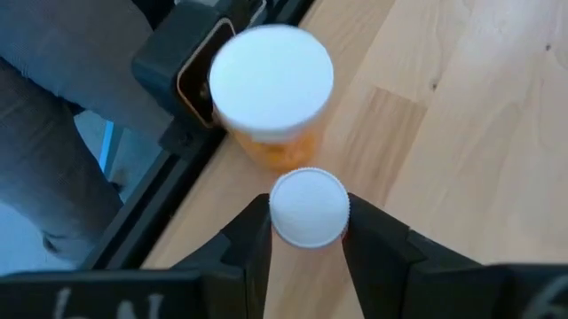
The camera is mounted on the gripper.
What lateral offset do the fingertips have to make up to be aligned with the white cap at 310,206?
0.002m left
How far from the camera would you say the white cap at 310,206 is?
0.092m
